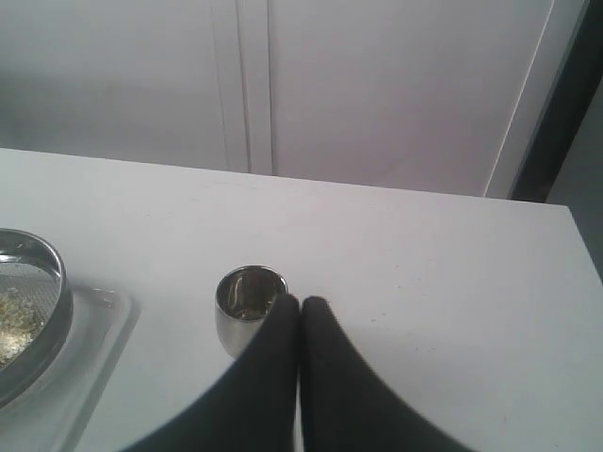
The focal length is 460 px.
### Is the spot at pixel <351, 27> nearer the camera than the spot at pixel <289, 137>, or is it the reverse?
Closer: the spot at pixel <351, 27>

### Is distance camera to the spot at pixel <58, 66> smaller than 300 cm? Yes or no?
Yes

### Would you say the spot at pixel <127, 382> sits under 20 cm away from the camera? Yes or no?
No

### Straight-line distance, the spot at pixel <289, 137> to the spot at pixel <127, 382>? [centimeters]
Just about 81.7 cm.

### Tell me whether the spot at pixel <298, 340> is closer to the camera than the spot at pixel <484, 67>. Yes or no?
Yes

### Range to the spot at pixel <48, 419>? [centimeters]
It's roughly 42.7 cm from the lens.

